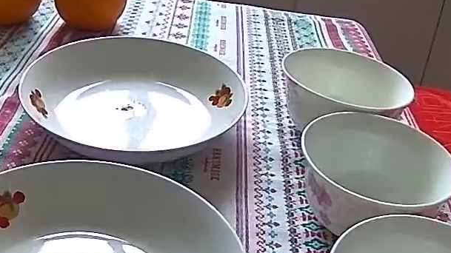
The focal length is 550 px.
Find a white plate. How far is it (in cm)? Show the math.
Pixel: (118, 99)
Opposite edges: (19, 85), (243, 113)
Span in the image = √((243 − 19)² + (113 − 85)²) = 226 px
Actual span ≈ 18.1 cm
Depth = focal length × actual span ÷ span in the image = 550 × 18.1 ÷ 226 = 44.0 cm
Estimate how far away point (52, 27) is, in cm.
58.7
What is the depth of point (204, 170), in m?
0.409
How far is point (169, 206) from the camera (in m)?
0.329
